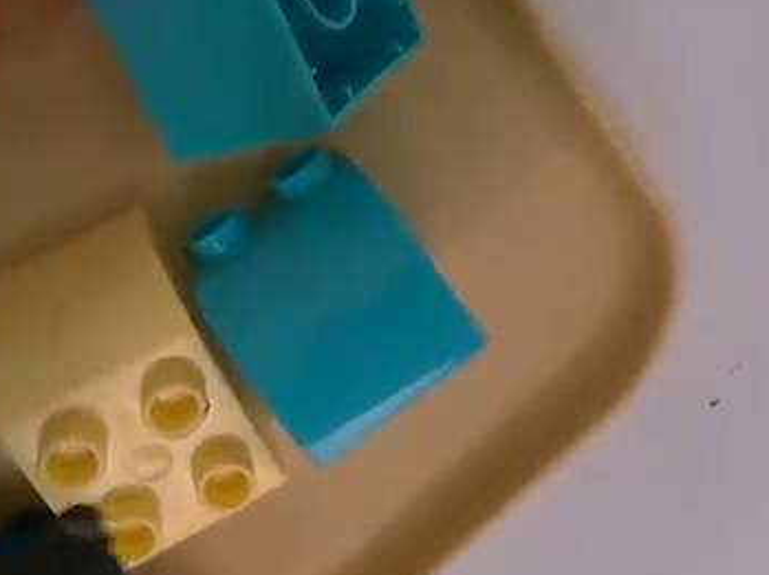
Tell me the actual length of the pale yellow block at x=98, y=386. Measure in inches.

about 2 in

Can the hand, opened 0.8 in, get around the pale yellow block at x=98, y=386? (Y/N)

N

